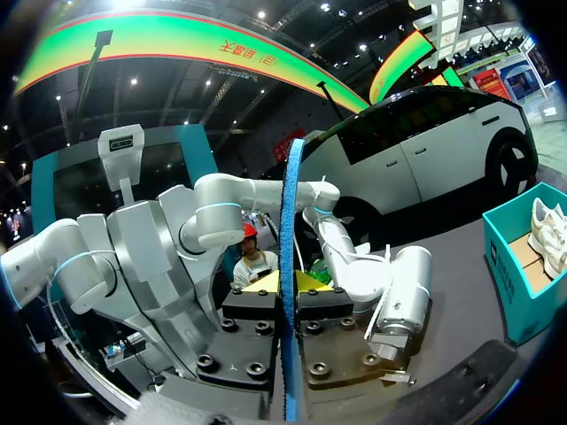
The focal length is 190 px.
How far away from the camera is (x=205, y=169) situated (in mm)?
2470

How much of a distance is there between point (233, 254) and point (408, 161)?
8.064 feet

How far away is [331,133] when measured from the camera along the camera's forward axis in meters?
2.537

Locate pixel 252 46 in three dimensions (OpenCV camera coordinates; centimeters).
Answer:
(-83.9, -395.5, 341.8)

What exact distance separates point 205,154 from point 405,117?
2.798 metres

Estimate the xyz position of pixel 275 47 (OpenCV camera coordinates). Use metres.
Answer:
(-0.272, -4.085, 3.623)

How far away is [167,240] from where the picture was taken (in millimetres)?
503

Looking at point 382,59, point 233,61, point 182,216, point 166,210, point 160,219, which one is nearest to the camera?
point 160,219

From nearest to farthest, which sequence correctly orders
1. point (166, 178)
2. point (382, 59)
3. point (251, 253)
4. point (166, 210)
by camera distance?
1. point (166, 210)
2. point (251, 253)
3. point (166, 178)
4. point (382, 59)

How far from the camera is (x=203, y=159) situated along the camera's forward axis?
2.486 meters

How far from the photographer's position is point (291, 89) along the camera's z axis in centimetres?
546.2

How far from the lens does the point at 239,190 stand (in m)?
0.469

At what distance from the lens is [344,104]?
5.324 meters

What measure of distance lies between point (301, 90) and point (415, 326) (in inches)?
259.47

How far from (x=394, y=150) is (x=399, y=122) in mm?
381

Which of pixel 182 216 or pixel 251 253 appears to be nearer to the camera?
pixel 182 216

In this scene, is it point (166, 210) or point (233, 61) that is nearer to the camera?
point (166, 210)

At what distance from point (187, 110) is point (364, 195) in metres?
5.361

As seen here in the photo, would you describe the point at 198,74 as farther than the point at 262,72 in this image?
No

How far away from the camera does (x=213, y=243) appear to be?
436 mm

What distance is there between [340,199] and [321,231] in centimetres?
215.8

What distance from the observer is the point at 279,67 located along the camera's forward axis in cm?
427.1

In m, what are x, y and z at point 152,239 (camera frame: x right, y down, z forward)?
(-0.395, 0.105, 0.451)
